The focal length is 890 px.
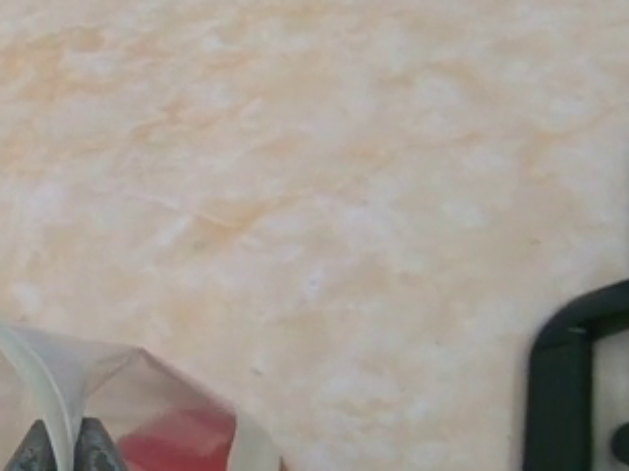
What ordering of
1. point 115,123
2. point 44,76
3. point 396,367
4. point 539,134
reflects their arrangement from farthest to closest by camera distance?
1. point 44,76
2. point 115,123
3. point 539,134
4. point 396,367

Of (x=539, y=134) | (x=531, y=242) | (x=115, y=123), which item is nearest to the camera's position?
(x=531, y=242)

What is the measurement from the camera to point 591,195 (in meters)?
0.471

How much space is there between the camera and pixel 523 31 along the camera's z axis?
54.5cm

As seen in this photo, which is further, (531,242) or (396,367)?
(531,242)

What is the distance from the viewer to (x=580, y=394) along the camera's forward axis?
381 mm

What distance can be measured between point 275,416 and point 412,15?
0.895 feet

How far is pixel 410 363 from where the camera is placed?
41.9cm

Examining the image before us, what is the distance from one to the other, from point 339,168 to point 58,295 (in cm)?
16.4

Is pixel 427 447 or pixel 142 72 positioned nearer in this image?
pixel 427 447

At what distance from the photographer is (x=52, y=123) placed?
1.771 ft

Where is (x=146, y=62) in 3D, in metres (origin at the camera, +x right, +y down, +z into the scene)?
(-0.107, -0.110, 0.566)

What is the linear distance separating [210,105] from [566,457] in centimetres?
28.2

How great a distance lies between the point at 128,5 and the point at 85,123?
11.0cm

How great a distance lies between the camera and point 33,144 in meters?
0.531

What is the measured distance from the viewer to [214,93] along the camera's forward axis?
54.2 cm

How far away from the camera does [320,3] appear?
581 mm

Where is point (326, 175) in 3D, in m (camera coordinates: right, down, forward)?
(0.004, -0.032, 0.493)

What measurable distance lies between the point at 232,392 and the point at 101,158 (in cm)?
17.9

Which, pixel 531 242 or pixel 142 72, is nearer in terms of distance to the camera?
pixel 531 242

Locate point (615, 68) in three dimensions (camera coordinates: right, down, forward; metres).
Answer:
(0.150, -0.085, 0.521)

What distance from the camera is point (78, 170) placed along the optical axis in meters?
0.513

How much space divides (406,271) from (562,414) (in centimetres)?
10.5
